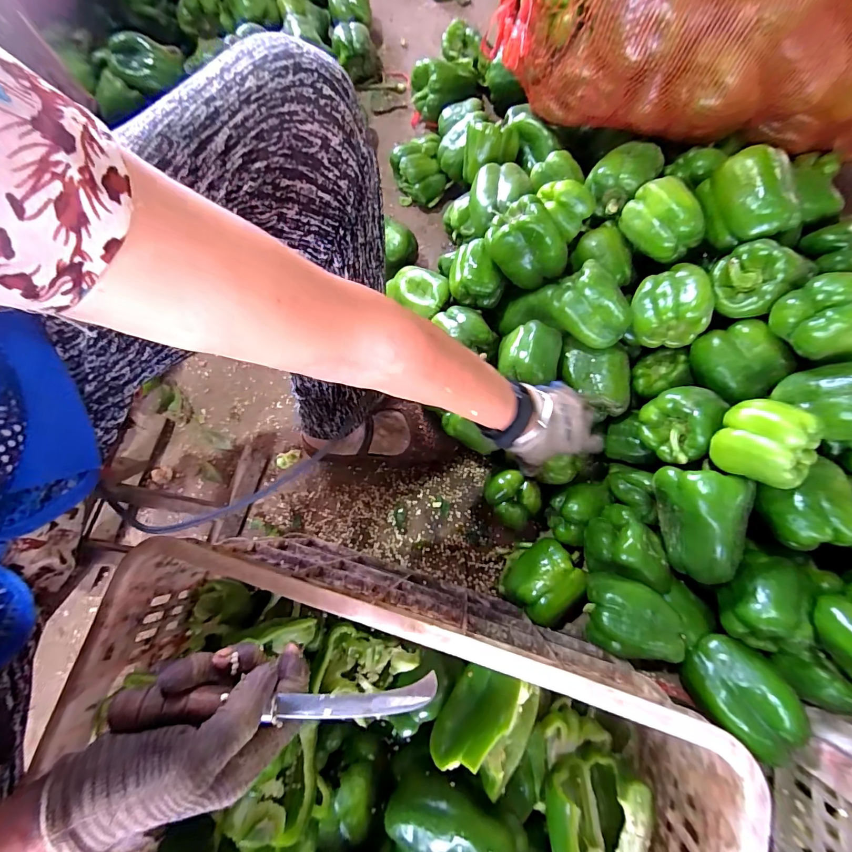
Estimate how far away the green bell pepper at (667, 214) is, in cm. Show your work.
Edge pixels: (639, 187), (689, 251)
Real size ≈ 9.7 cm
Apparent size = √((689 − 639)² + (251 − 187)²) = 81 px
Focal length ≈ 410 px
Depth = focal length × real size / apparent size = 410 × 9.7 / 81 = 49.1 cm
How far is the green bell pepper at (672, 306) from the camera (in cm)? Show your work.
Edge pixels: (676, 265), (676, 348)
Real size ≈ 10.1 cm
Apparent size = 348 − 265 = 83 px
Depth = focal length × real size / apparent size = 410 × 10.1 / 83 = 49.9 cm
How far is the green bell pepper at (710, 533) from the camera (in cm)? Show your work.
Edge pixels: (704, 468), (704, 585)
Real size ≈ 12.9 cm
Apparent size = 585 − 468 = 117 px
Depth = focal length × real size / apparent size = 410 × 12.9 / 117 = 45.2 cm
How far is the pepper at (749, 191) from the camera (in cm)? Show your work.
Edge pixels: (696, 194), (793, 172)
Real size ≈ 11.5 cm
Apparent size = √((793 − 696)² + (194 − 172)²) = 99 px
Depth = focal length × real size / apparent size = 410 × 11.5 / 99 = 47.6 cm
